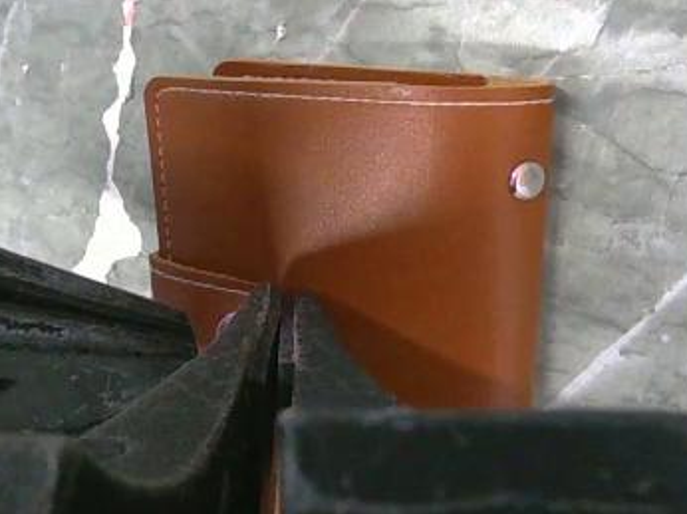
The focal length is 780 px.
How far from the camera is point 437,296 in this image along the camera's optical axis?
0.140 metres

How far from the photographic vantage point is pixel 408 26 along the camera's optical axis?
0.470ft

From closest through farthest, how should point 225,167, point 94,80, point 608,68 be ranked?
point 608,68 < point 225,167 < point 94,80

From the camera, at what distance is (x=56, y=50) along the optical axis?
0.185 m

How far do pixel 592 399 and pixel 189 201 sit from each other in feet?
0.286

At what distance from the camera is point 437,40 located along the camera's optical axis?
14.1 centimetres

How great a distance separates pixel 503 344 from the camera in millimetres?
140

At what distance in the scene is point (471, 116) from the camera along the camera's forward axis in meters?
0.127

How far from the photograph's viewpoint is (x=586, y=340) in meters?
0.145

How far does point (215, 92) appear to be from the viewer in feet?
0.486

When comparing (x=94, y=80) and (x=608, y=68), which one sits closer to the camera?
(x=608, y=68)

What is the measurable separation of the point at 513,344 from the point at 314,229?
0.136 feet

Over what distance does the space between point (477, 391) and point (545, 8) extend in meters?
0.068

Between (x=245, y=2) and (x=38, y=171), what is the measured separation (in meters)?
0.079

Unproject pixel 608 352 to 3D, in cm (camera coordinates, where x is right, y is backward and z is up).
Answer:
(4.8, -14.4, -1.7)

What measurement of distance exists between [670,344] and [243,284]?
80 millimetres

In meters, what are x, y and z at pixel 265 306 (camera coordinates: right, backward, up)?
(-0.014, -0.135, -0.008)

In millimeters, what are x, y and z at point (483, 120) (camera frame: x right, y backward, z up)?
(23, -127, 22)

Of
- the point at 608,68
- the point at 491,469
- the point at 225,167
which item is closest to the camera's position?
the point at 491,469

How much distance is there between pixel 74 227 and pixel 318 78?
8.5 centimetres

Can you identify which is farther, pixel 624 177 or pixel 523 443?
pixel 624 177

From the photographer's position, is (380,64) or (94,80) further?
(94,80)

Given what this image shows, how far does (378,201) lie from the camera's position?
0.138 m
